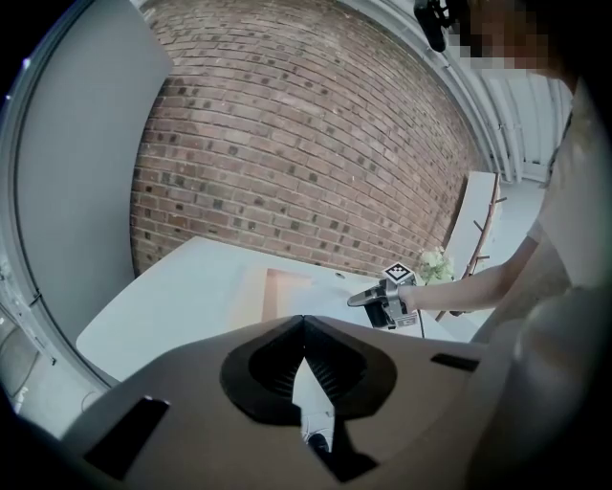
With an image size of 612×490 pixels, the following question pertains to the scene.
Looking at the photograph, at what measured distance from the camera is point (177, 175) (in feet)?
1.59

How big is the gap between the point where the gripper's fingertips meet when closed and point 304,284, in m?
0.43

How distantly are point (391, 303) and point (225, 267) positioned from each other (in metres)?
0.52

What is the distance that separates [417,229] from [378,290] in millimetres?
873

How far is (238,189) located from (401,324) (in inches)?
29.00

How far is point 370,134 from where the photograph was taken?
0.61 m

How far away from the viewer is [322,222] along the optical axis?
71.9cm

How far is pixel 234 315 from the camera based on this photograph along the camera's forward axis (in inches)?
9.94

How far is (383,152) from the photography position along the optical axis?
2.154 feet

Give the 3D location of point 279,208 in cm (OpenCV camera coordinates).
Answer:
(-11.0, -16.5, 64.7)

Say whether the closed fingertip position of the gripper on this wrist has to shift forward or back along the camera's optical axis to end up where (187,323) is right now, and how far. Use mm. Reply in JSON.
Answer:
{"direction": "forward", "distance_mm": 119}

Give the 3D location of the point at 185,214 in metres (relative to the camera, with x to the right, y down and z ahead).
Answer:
(-0.539, -0.134, 0.550)

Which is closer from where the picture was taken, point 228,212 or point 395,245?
point 228,212

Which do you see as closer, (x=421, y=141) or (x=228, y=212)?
(x=228, y=212)

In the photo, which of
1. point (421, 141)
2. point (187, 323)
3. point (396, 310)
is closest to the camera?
point (187, 323)

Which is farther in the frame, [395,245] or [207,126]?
[395,245]

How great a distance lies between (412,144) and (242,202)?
1052mm

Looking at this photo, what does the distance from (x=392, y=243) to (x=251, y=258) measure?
34.24 inches

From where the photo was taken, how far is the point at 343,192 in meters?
0.69

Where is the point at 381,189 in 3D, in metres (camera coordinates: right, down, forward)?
(0.435, -0.305, 0.729)

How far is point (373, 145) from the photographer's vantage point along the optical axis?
63.2 cm

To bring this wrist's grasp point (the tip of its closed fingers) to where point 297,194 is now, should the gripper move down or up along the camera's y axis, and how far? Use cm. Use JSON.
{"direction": "up", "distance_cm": 28.0}

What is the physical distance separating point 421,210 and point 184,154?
142.1 centimetres

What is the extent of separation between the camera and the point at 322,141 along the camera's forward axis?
1.903 ft

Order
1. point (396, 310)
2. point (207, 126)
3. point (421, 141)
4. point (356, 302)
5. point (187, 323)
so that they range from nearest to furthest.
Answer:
1. point (187, 323)
2. point (396, 310)
3. point (356, 302)
4. point (207, 126)
5. point (421, 141)

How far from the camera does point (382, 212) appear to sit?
2.563 ft

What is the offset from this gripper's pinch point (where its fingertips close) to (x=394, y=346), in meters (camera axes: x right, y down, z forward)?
(0.034, -0.005, -0.057)
